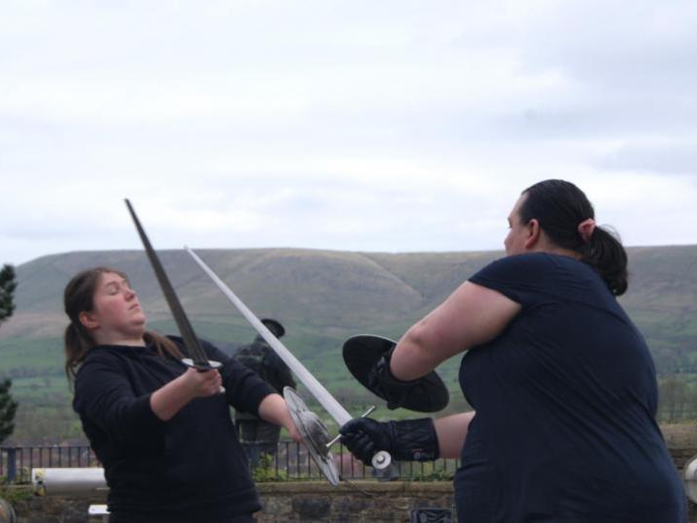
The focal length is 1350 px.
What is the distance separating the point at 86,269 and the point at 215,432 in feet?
2.43

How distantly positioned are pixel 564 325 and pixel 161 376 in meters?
1.60

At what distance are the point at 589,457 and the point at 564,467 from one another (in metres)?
0.06

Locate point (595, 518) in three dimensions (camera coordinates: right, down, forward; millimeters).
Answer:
(573, 595, 3129)

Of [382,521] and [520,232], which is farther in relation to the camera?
[382,521]

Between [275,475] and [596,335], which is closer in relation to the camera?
[596,335]

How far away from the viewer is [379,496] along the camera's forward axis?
1281 cm

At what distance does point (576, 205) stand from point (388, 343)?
24.8 inches

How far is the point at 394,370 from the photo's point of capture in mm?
3493

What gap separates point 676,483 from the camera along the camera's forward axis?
10.8 feet

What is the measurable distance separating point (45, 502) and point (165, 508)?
973 centimetres

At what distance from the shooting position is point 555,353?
323 cm

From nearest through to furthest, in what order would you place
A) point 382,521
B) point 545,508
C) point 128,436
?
1. point 545,508
2. point 128,436
3. point 382,521

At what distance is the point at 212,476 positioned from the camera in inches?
164

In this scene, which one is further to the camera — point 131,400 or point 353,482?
point 353,482

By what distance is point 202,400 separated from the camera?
4.23m

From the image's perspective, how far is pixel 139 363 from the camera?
172 inches

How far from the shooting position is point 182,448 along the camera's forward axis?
4146 millimetres

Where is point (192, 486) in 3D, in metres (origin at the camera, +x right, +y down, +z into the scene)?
(-0.48, 0.69, 4.13)

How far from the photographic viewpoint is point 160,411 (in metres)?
3.89

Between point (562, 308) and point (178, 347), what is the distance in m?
1.71

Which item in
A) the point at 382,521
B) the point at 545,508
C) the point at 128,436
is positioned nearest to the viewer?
the point at 545,508

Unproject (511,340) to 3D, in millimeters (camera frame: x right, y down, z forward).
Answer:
(397, 192, 3291)
